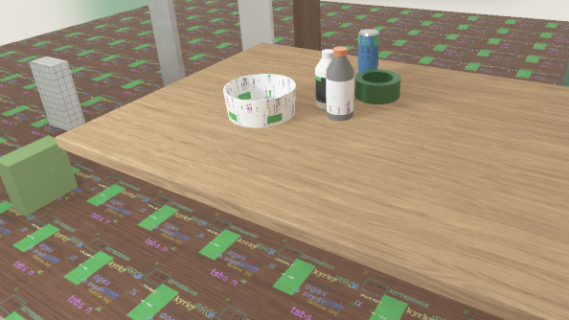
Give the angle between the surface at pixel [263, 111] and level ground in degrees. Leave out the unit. 86
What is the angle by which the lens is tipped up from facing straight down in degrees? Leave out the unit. 59
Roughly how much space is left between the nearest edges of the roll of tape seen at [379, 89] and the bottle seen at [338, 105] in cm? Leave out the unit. 6.1
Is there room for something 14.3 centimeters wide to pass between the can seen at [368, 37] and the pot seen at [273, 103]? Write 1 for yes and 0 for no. 1
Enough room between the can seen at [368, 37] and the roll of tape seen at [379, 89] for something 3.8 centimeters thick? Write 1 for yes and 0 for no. 0
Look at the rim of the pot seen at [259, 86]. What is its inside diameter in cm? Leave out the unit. 16.1
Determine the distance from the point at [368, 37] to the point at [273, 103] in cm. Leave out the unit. 33.5
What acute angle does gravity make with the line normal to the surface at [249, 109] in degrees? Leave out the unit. 86
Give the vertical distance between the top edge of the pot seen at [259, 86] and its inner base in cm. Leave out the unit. 6.3
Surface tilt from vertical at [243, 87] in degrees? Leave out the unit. 4
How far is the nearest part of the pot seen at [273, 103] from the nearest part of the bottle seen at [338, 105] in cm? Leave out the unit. 7.2
